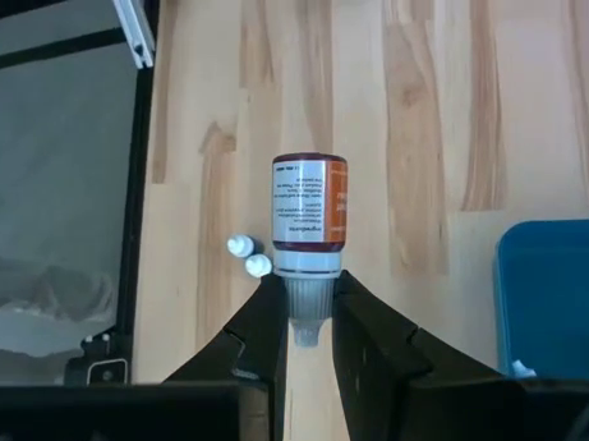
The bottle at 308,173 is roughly 1.6 centimetres across.
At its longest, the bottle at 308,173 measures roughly 4.7 centimetres.
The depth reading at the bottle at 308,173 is 9.7 centimetres.
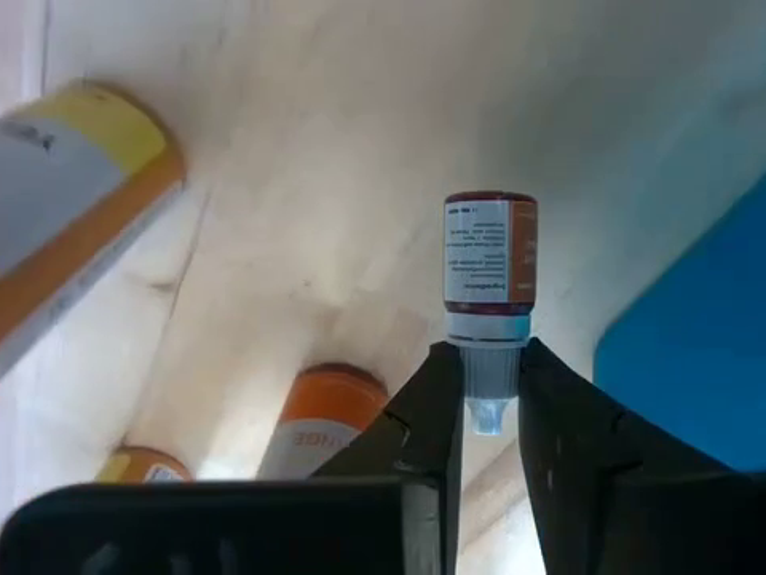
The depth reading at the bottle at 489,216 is 9.7 centimetres.
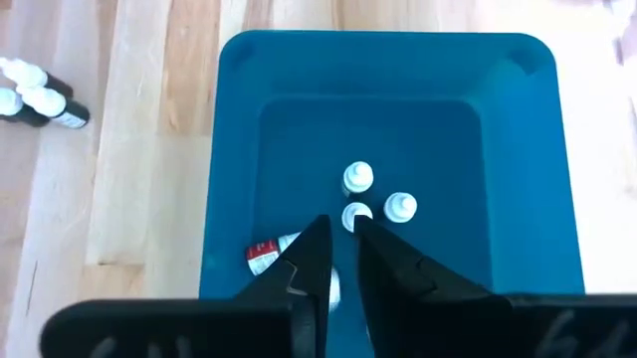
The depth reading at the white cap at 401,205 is 19.8 centimetres.
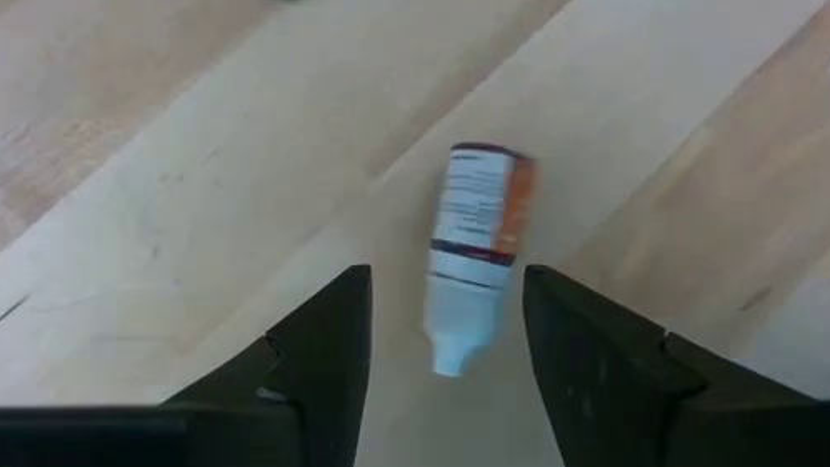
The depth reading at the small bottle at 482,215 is 11.1 centimetres.
